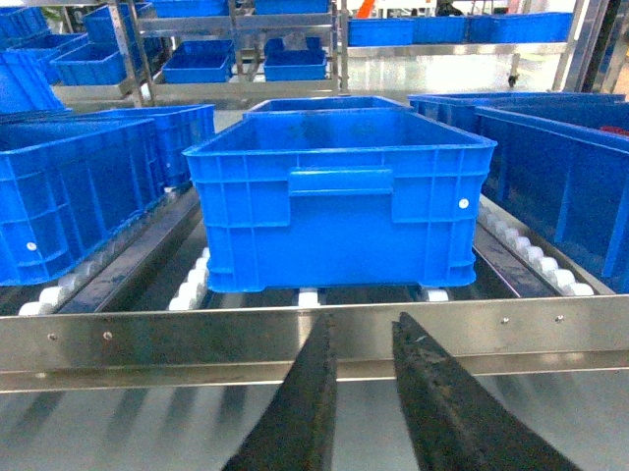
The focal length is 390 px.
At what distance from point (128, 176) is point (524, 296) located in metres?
0.645

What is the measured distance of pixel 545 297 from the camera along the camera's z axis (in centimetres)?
39.9

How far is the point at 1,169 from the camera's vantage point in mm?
428

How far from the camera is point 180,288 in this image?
49.3 centimetres

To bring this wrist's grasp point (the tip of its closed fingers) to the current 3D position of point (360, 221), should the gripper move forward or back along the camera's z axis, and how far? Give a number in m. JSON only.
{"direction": "forward", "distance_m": 0.322}

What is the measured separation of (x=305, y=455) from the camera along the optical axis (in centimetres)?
5.9

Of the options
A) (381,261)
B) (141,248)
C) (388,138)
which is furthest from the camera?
(388,138)

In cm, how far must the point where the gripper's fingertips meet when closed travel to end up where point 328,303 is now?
37.4

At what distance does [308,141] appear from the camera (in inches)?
31.44

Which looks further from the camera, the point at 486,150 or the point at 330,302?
the point at 330,302

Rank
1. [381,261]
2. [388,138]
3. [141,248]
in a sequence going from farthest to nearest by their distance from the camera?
[388,138] > [141,248] > [381,261]

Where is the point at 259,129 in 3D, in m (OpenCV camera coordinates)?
(-0.122, -0.229, 0.783)

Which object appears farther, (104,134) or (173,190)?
(173,190)

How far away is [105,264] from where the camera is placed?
57.9cm

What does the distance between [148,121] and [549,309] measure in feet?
2.473

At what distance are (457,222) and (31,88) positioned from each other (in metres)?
1.216

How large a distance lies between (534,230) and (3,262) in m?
0.740

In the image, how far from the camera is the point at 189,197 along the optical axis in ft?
2.530

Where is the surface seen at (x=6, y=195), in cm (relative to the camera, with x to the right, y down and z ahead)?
(-35.7, -5.4, 44.2)

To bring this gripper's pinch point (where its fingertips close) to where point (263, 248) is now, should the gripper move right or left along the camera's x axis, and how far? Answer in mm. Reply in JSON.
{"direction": "left", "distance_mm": 72}

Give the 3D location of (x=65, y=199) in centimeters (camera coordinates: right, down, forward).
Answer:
(-33.6, -5.8, 51.3)

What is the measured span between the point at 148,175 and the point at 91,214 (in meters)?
0.219

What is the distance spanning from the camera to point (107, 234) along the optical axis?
1.994ft

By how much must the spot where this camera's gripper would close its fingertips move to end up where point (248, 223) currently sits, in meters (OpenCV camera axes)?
(-0.087, -0.045, 0.318)

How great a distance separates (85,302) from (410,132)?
60.5cm

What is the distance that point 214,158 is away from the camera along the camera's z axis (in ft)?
1.270

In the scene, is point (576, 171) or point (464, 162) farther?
point (576, 171)
